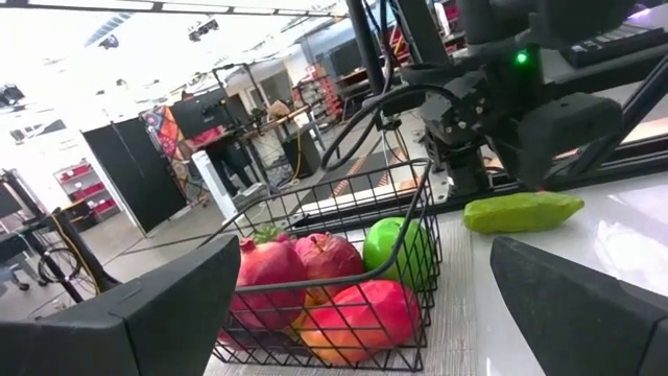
The green apple located at (381,242) within 20 cm of the fingers' ends? no
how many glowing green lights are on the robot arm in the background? just one
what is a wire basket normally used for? it's used for holding or carrying things like fruit.
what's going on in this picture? a gripper is facing a black wire basket of colorful fruit on a table, with another robot arm and a cluttered workshop behind it.
